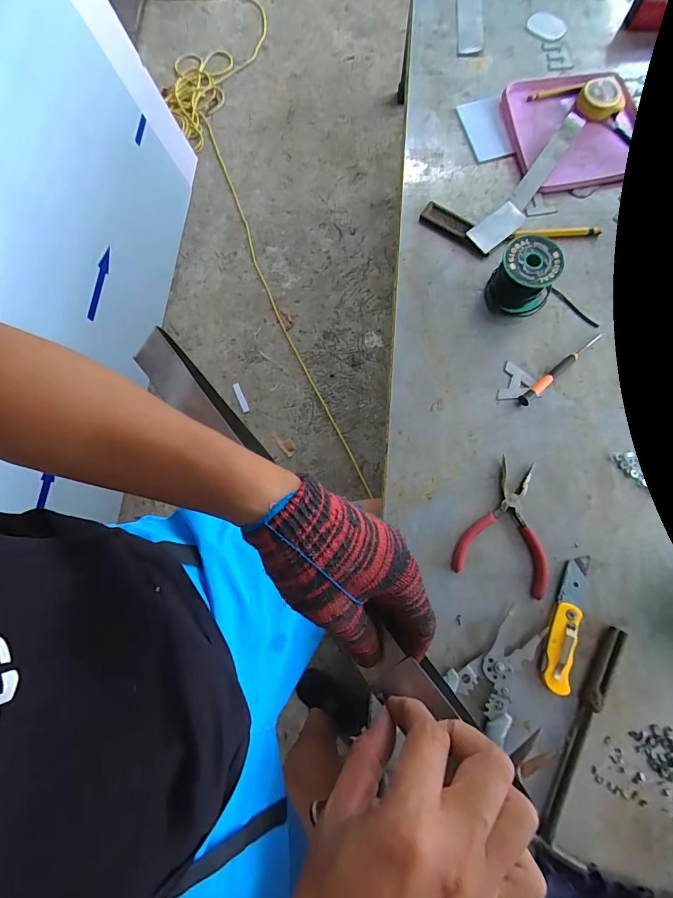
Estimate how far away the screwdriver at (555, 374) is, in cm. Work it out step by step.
Opposite edges: (519, 405), (601, 333)
Real span across the view ≈ 13.5 cm
Span in the image = √((601 − 519)² + (405 − 333)²) = 109 px
Focal length ≈ 410 px
Depth = focal length × real span ÷ span in the image = 410 × 13.5 ÷ 109 = 50.8 cm
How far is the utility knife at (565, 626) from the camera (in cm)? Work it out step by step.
Opposite edges: (575, 558), (553, 693)
Real span across the view ≈ 14.8 cm
Span in the image = √((575 − 553)² + (693 − 558)²) = 137 px
Depth = focal length × real span ÷ span in the image = 410 × 14.8 ÷ 137 = 44.3 cm
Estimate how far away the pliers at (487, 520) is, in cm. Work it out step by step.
Opposite edges: (531, 463), (532, 598)
Real span across the view ≈ 15.4 cm
Span in the image = √((532 − 531)² + (598 − 463)²) = 135 px
Depth = focal length × real span ÷ span in the image = 410 × 15.4 ÷ 135 = 46.8 cm
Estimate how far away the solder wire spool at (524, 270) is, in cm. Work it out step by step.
Opposite edges: (546, 238), (503, 315)
Real span across the view ≈ 11.0 cm
Span in the image = √((546 − 503)² + (315 − 238)²) = 88 px
Depth = focal length × real span ÷ span in the image = 410 × 11.0 ÷ 88 = 51.2 cm
